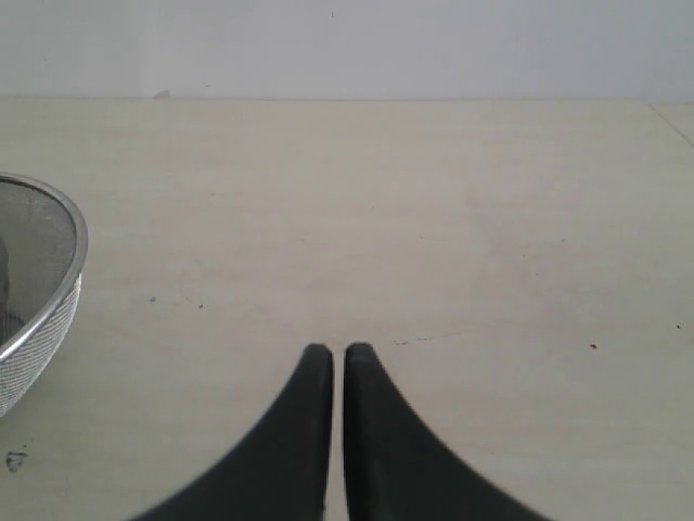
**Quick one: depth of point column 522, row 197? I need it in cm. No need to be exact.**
48 centimetres from the camera.

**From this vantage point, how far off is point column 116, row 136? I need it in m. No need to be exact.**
Estimated at 0.58 metres.

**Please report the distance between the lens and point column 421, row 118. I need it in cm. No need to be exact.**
62 centimetres or so.

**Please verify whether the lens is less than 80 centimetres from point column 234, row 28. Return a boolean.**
True

